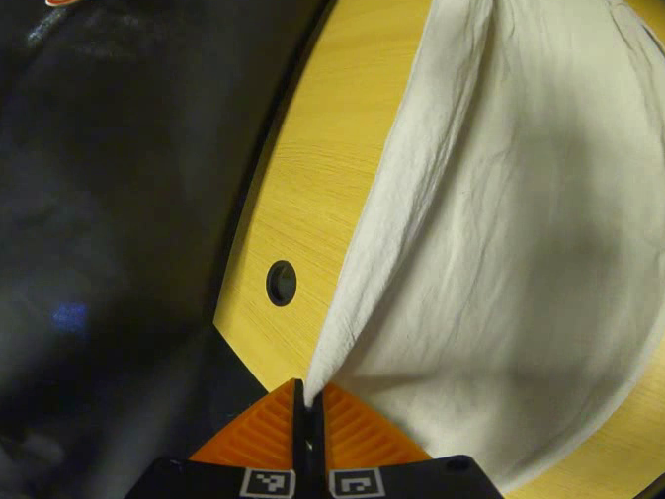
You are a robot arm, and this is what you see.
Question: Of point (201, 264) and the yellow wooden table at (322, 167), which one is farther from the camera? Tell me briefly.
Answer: Point (201, 264), it's more distant.

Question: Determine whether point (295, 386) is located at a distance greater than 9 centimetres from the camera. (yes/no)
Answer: Yes

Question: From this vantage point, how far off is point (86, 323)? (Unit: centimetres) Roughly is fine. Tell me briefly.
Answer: I'd estimate 28 centimetres.

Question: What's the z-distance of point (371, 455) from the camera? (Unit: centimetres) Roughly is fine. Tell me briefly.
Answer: The depth is 8 centimetres.

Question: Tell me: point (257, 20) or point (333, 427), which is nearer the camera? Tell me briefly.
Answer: point (333, 427)

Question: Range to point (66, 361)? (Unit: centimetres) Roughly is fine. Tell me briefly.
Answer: Estimated at 26 centimetres.

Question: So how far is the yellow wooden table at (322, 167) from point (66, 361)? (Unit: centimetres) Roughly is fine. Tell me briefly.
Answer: It's about 40 centimetres.

